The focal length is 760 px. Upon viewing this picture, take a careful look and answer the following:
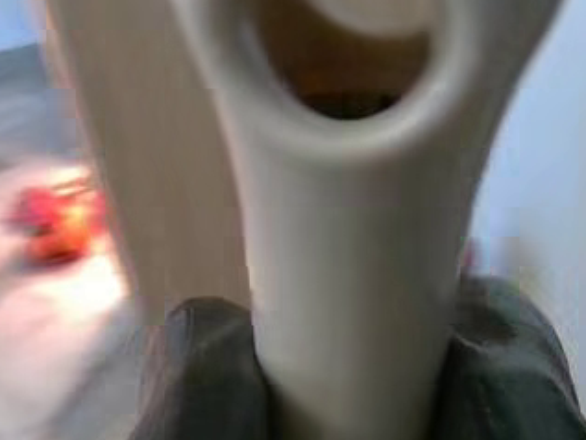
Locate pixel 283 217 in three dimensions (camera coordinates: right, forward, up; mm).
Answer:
(-1, 65, 0)

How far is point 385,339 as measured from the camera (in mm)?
71

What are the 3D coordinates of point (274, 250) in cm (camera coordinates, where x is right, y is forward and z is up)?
(-0.2, 6.8, -0.3)

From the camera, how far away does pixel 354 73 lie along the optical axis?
0.222 feet

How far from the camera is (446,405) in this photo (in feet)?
0.25

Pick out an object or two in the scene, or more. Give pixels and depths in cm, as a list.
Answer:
- broom handle (339,224): 6.4 cm

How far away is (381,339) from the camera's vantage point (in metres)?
0.07

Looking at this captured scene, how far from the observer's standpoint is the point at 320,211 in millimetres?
63

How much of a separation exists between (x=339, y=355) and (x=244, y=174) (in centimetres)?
2.0

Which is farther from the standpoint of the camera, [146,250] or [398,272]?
[146,250]

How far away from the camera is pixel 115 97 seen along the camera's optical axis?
0.81m

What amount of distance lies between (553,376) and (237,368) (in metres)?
0.03

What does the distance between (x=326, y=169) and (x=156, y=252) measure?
2.840 ft

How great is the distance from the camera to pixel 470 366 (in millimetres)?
73

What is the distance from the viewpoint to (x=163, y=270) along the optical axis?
92.3 cm
